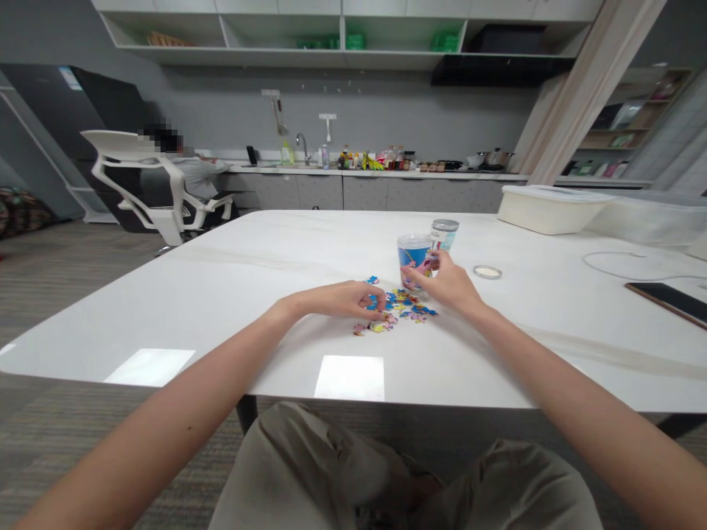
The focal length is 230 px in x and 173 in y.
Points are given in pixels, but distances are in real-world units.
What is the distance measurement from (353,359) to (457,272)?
0.210 m

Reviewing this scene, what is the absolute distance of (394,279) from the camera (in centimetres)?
45.3

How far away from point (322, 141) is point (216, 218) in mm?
1396

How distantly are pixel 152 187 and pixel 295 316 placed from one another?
1995 millimetres

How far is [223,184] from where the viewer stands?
7.313ft

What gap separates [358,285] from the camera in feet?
1.047

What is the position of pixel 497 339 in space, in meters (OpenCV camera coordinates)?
(0.163, 0.111, 0.249)

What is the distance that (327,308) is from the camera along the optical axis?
11.69 inches

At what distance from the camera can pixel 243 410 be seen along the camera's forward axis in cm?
59.6

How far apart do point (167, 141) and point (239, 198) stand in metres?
0.634

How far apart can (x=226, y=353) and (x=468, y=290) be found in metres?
0.301

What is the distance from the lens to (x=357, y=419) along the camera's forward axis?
770 mm

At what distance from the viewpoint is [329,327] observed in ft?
1.092

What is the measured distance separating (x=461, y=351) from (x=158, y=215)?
2141 mm

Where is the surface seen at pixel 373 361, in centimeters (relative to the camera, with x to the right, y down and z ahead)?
(2.6, 15.6, 27.7)

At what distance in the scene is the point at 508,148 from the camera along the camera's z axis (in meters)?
2.099

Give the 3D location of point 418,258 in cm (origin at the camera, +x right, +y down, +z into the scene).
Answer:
(10.3, -1.3, 35.2)

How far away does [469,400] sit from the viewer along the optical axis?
23.6 centimetres
